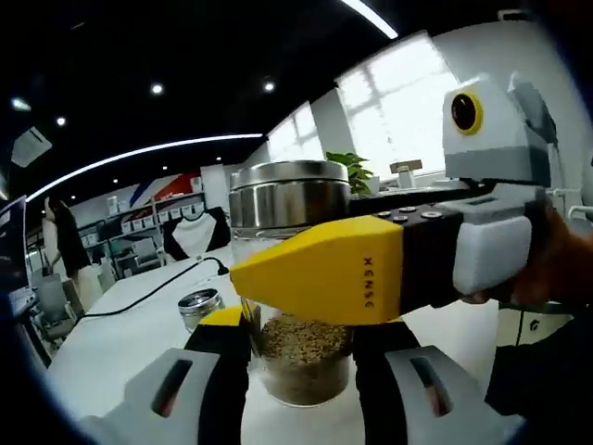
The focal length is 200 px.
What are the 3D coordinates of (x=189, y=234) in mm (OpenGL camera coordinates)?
(-722, -82, -1093)

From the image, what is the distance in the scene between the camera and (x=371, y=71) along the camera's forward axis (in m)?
1.965

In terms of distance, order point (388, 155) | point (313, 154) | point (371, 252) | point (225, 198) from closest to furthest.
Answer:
1. point (371, 252)
2. point (388, 155)
3. point (313, 154)
4. point (225, 198)

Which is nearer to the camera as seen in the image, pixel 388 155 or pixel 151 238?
pixel 388 155

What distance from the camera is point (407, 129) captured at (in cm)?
190.6

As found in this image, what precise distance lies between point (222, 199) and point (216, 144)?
59.68 inches

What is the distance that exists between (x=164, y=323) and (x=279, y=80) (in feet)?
11.302

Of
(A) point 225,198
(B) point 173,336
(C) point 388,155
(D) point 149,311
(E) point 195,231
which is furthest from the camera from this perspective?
(A) point 225,198

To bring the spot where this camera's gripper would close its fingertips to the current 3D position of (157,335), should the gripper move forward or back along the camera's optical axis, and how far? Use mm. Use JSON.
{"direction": "forward", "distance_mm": 90}

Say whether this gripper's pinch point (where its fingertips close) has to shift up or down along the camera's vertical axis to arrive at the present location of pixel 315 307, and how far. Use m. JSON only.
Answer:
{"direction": "up", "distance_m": 0.026}

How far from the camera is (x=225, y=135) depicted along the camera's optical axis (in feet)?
11.268

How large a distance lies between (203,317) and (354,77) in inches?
121.94

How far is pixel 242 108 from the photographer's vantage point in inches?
125.33

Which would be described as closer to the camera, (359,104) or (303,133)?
(359,104)

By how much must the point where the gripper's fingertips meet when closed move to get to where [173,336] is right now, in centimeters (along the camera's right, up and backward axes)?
(-20.0, -13.0, -9.2)

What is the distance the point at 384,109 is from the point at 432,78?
80.4 centimetres

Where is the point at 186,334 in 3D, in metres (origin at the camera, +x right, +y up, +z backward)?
(-0.179, -0.174, -0.224)

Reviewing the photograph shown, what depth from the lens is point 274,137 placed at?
4.100m

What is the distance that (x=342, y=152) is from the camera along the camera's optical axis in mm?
2750

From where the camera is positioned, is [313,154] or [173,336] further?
[313,154]

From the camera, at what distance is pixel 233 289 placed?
39.0 centimetres

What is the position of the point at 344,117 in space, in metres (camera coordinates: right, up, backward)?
(0.610, 1.526, -2.535)

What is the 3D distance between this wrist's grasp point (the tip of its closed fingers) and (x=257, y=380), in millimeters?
108

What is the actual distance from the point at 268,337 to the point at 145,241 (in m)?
4.697

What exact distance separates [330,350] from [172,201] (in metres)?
5.270

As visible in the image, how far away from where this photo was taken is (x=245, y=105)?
123.06 inches

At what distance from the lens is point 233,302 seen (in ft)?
1.065
